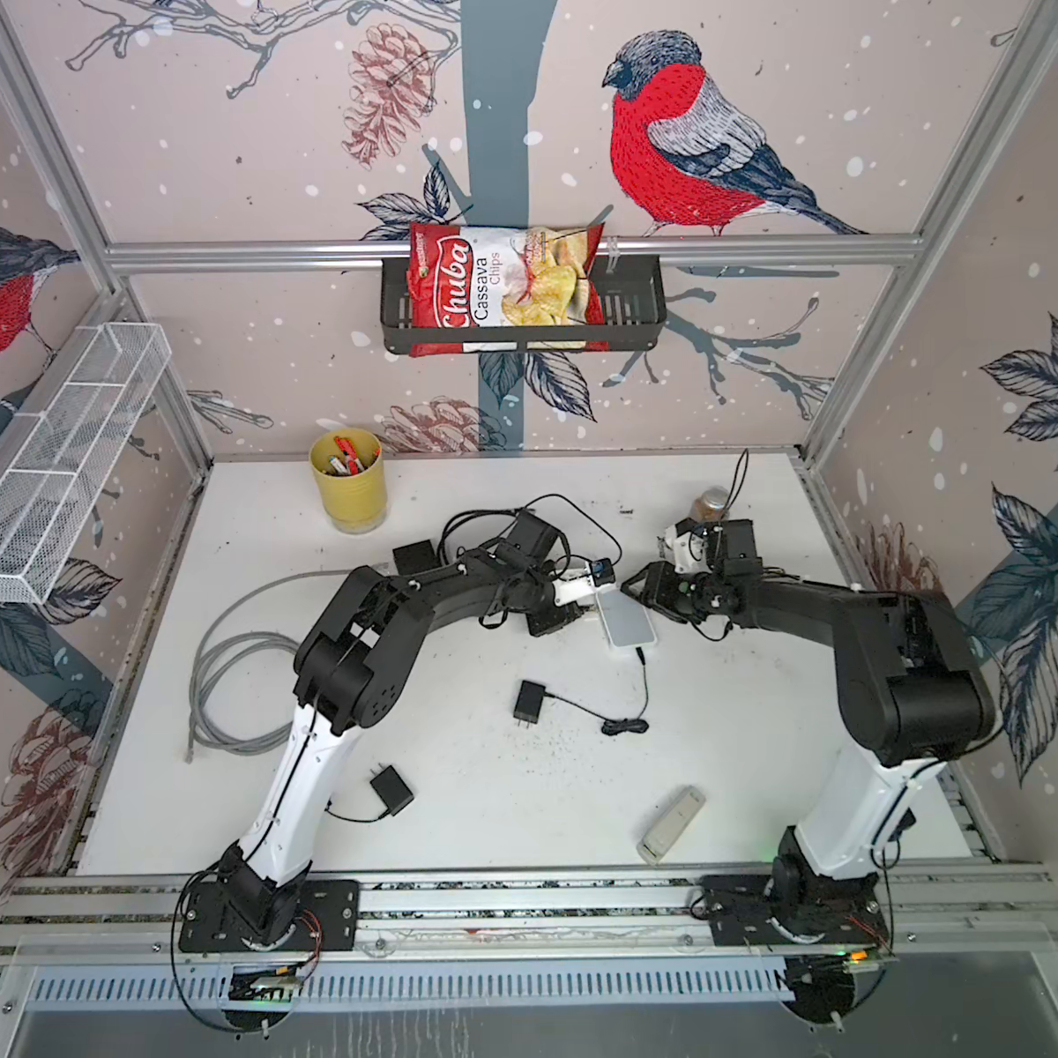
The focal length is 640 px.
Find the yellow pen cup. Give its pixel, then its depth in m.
(347, 464), 1.059 m
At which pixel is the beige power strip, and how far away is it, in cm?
(682, 809), 79.0 cm
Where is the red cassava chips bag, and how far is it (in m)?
(458, 275), 0.888 m
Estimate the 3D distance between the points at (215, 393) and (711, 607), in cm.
91.7
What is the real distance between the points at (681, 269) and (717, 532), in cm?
44.1
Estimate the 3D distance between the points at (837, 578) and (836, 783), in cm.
54.5
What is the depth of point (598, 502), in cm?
115.9
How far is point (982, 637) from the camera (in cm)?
85.7
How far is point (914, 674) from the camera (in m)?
0.53
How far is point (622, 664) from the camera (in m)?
0.96
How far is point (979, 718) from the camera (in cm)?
50.9
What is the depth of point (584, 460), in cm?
125.5
